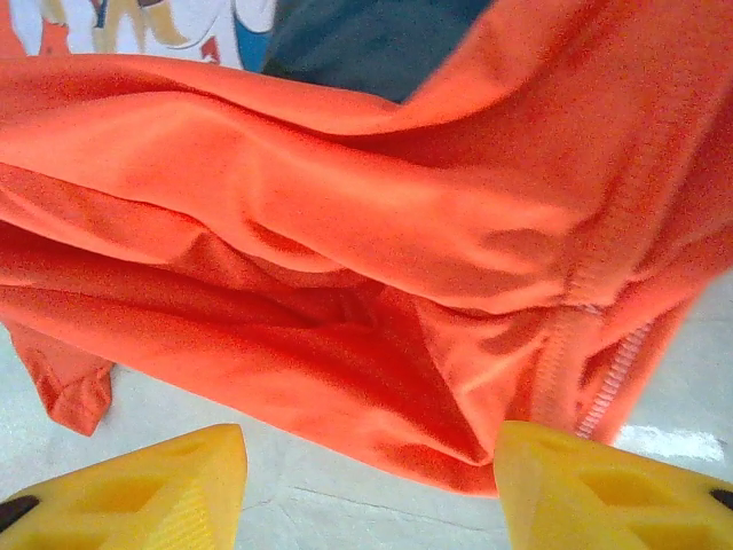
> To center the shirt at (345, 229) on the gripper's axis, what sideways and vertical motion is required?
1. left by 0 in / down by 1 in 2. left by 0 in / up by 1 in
2
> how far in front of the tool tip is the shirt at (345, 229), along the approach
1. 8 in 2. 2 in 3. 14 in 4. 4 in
2
